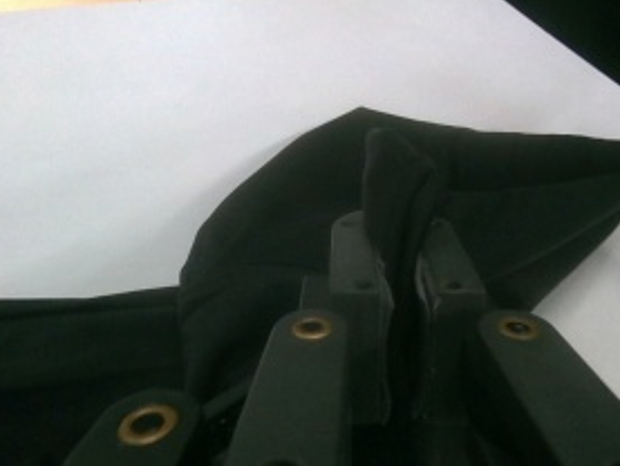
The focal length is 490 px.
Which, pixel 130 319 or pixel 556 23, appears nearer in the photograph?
pixel 130 319

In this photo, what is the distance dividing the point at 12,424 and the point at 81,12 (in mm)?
249

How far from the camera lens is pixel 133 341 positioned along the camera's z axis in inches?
7.53

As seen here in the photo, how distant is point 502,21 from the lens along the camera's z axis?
1.634ft

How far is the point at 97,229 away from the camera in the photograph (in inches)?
8.58

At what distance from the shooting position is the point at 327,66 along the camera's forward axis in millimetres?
349

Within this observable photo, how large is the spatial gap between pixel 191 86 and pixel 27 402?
0.630 ft

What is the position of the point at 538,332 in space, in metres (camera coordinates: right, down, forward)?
(0.034, 0.015, 0.070)

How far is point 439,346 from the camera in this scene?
80 millimetres

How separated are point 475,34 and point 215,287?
39.4 centimetres

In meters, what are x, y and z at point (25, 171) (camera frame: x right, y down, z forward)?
(-0.128, -0.028, 0.226)

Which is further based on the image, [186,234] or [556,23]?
[556,23]

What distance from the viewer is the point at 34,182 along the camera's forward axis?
224 mm

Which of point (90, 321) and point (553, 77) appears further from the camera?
point (553, 77)

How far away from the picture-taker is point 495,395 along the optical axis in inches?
2.56

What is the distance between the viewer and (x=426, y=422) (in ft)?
0.270

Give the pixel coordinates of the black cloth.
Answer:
(312, 209)

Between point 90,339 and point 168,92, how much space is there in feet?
0.509
